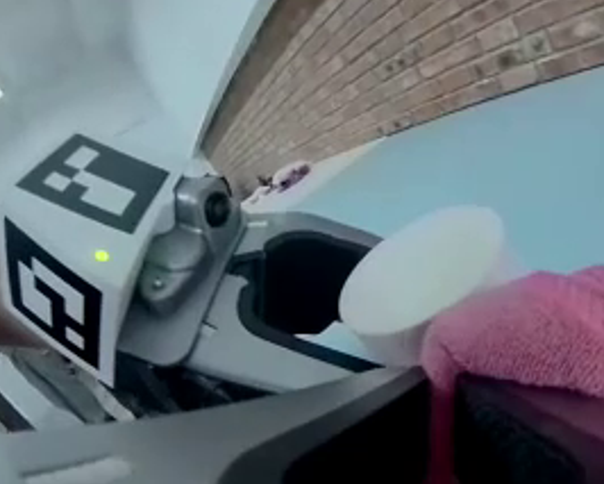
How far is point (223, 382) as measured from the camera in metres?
0.133

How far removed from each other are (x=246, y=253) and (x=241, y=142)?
2714 millimetres

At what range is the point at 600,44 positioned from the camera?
1.375 feet

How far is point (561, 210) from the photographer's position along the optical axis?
0.721 feet

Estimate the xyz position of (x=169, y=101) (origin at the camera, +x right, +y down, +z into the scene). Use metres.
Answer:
(-1.412, -1.360, 3.519)

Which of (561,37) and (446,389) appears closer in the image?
(446,389)

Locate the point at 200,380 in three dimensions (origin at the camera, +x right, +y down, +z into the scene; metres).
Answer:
(-0.040, 0.052, 0.136)

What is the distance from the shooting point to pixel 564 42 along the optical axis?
482mm

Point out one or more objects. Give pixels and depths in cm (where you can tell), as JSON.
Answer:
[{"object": "mug", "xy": [421, 278]}, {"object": "pink cloth", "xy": [602, 346], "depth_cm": 6.9}]

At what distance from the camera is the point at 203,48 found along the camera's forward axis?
6.105 ft

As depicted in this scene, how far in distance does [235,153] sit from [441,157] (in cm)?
277.0

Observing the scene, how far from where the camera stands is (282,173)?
163.7cm

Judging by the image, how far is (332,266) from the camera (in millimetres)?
198

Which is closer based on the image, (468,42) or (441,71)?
(468,42)

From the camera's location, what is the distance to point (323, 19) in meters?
1.085

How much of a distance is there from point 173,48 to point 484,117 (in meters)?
2.428

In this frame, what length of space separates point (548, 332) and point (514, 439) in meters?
0.033

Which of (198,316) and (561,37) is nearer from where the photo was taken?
(198,316)
